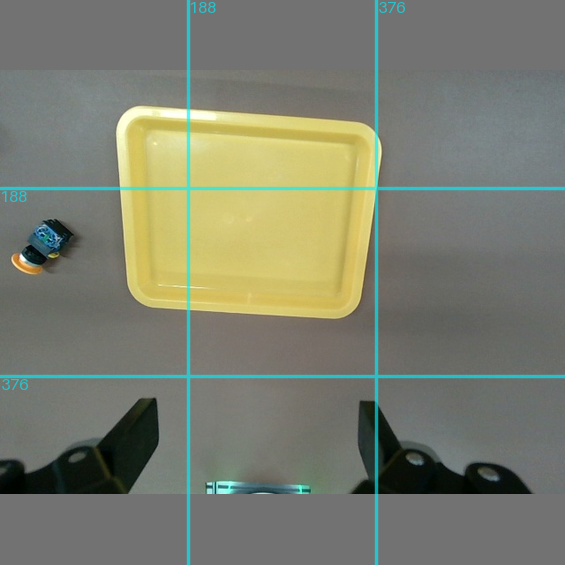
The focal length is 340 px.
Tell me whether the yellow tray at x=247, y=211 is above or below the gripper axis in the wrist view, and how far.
Up 12.2 cm.
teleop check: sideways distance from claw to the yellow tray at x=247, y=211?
Left 3.8 cm.
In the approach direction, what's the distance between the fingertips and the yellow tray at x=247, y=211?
About 33.1 cm.
